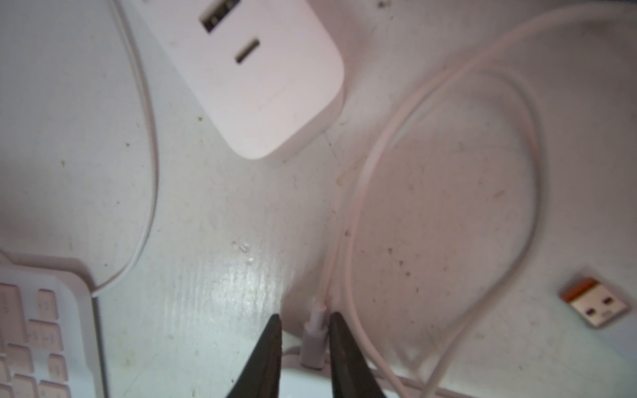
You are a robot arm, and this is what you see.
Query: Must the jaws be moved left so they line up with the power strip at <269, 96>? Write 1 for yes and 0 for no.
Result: 1
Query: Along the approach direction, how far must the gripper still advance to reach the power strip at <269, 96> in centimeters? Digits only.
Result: 1.0
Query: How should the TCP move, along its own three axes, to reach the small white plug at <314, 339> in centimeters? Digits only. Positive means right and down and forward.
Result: +0.2, +0.6, -0.2
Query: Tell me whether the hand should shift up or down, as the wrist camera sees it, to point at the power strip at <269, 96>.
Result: up
